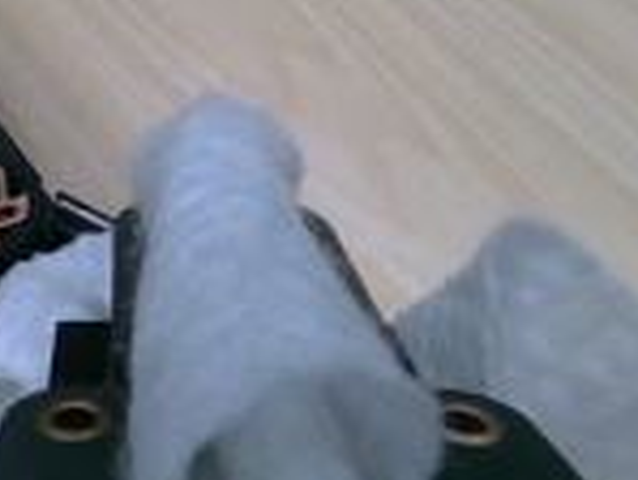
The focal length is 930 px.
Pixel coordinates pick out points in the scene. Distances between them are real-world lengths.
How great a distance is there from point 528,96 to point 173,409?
0.201 meters

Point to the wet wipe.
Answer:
(259,332)

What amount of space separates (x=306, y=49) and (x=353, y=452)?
0.191 metres

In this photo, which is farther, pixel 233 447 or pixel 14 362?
pixel 14 362

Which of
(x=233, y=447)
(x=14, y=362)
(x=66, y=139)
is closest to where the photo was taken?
(x=233, y=447)

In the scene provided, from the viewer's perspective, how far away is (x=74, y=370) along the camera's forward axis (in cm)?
8.3

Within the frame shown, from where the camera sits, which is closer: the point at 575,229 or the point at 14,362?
the point at 14,362

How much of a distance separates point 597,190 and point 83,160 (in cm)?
12.1

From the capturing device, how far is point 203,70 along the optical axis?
236mm

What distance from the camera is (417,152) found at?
0.765 feet

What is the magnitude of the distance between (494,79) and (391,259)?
0.225 ft

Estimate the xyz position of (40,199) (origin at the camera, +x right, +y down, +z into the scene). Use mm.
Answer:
(-41, -6, 134)

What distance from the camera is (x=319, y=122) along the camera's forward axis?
0.767 ft

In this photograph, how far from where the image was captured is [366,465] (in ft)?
0.226

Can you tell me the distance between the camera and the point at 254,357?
0.070 meters

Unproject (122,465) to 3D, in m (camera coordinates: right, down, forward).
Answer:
(-0.014, 0.016, 0.066)

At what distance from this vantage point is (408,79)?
249 millimetres

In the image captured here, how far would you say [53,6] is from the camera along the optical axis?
0.789ft
